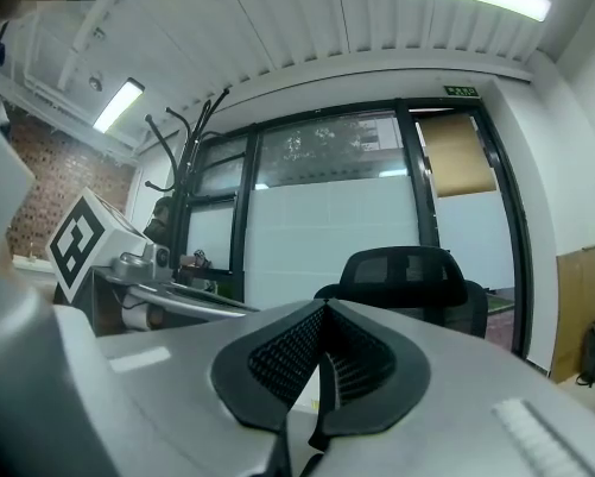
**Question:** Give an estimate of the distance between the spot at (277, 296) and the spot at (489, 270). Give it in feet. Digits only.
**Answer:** 6.0

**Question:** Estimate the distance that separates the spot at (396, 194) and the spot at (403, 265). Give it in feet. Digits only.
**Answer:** 3.6

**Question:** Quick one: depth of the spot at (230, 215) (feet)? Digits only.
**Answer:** 6.0

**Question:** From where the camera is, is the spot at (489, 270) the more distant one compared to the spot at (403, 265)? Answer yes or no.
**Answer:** yes

